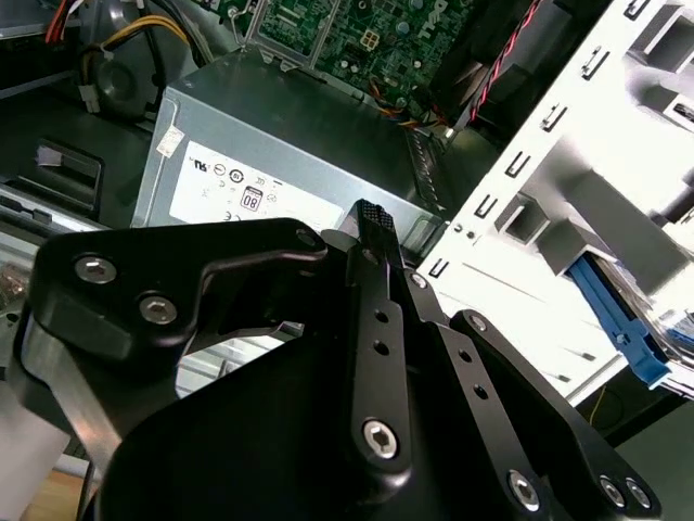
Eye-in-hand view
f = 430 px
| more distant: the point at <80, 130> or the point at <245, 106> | The point at <80, 130> |
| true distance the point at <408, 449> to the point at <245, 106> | 18.3 centimeters |
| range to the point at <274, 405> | 7.1 centimeters |
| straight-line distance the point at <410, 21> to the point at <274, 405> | 28.6 centimeters |
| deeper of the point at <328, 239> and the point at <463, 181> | The point at <463, 181> |
